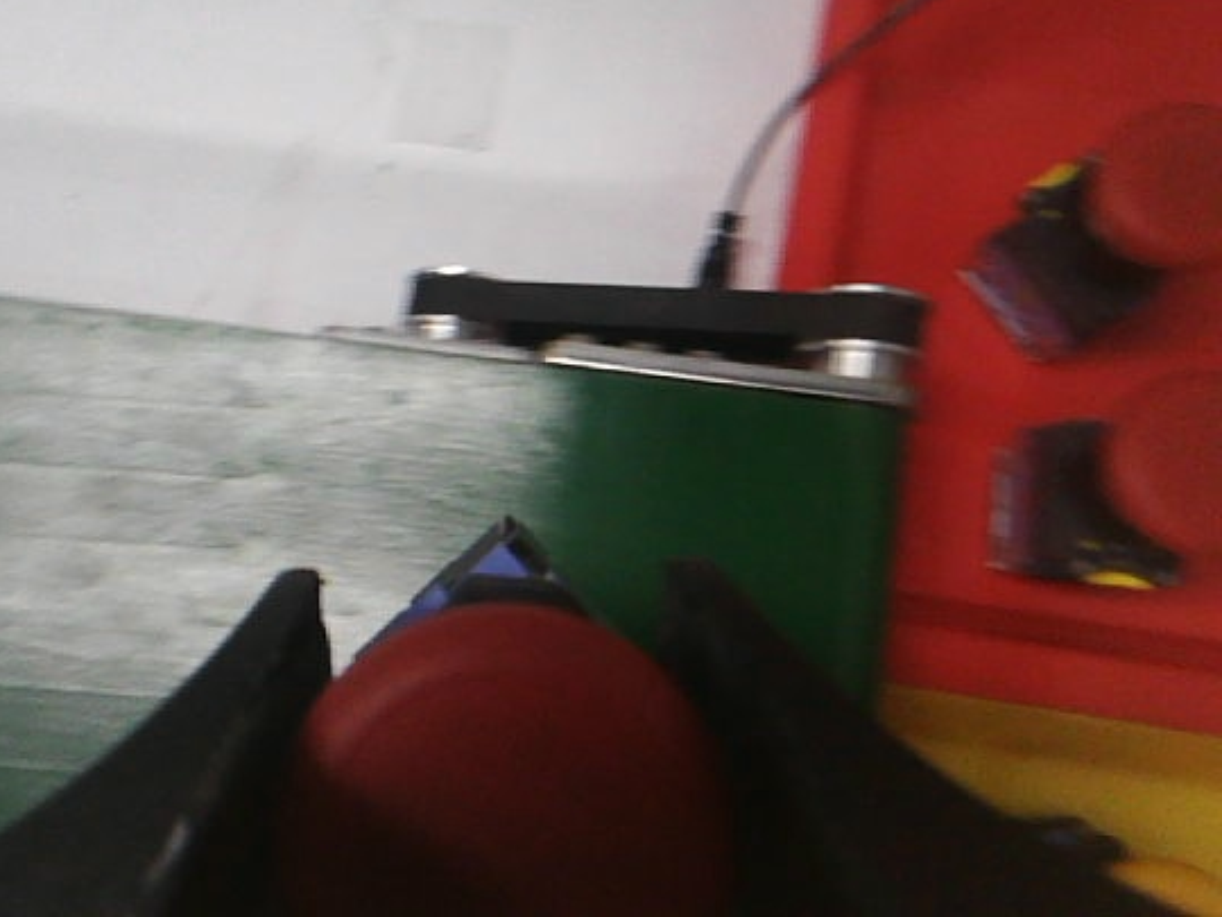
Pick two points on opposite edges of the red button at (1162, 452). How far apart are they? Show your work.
Actual span ≈ 3.2 cm
Endpoints: (1162, 379), (1162, 542)
Span in the image = 542 - 379 = 163 px
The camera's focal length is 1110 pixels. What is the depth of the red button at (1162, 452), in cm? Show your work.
Distance = focal length · actual span / span in the image = 1110 · 3.2 / 163 = 21.8 cm
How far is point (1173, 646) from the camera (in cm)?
27.6
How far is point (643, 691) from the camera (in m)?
0.084
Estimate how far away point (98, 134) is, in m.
0.334
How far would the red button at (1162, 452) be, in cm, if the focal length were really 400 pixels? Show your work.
Distance = focal length · actual span / span in the image = 400 · 3.2 / 163 = 7.9 cm
